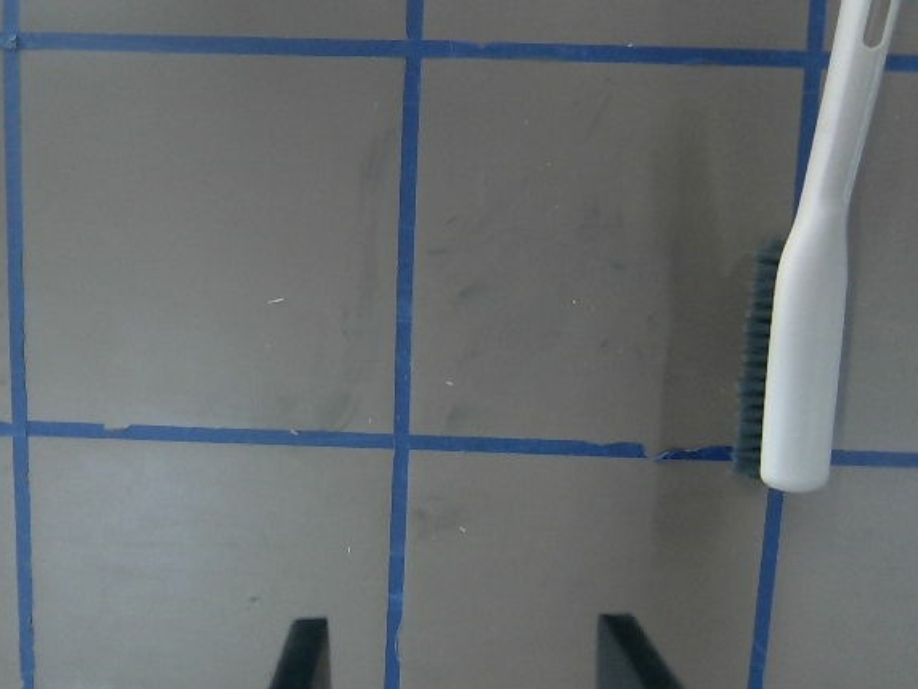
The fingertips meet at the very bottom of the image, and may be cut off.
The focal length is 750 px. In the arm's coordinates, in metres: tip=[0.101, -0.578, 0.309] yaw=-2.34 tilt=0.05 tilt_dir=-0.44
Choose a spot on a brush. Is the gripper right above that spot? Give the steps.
Brush: at (798, 305)
Where the gripper would land: (439, 449)
Offset right in the image ≈ 0.192 m
Offset up in the image ≈ 0.083 m
Image right, in the arm's axes = (cos(yaw), sin(yaw)) = (cos(-2.34), sin(-2.34)) = (-0.696, -0.718)
Image up, in the arm's axes = (-sin(yaw), cos(yaw)) = (0.718, -0.696)
Move = offset right × image right + offset up × image up = 0.192 × (-0.696, -0.718) + 0.083 × (0.718, -0.696) = (-0.074, -0.196) m
New position = tip + move = (0.101, -0.578) + (-0.074, -0.196) = (0.027, -0.774) m
Length of the move = √((-0.074)² + (-0.196)²) = 0.210 m
Lined up (within 0.02 m)? 0.210 ≥ 0.02, so no
